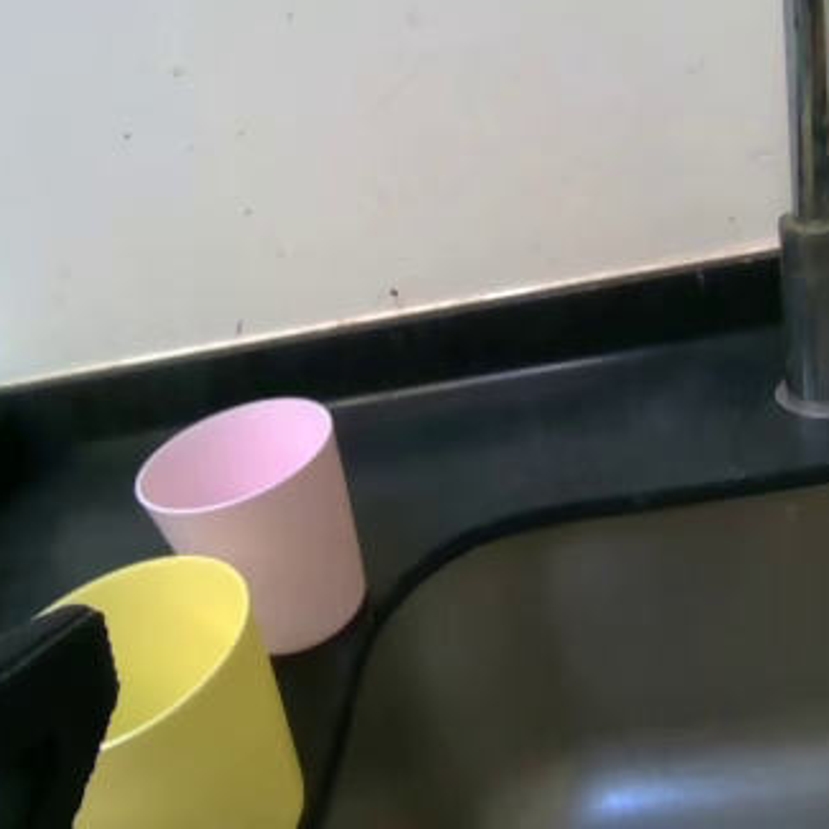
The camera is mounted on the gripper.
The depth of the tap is 369 millimeters.
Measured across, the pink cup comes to 66 millimeters.
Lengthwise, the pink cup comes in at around 99 millimeters.
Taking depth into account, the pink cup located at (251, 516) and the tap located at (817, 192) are 272 millimeters apart.
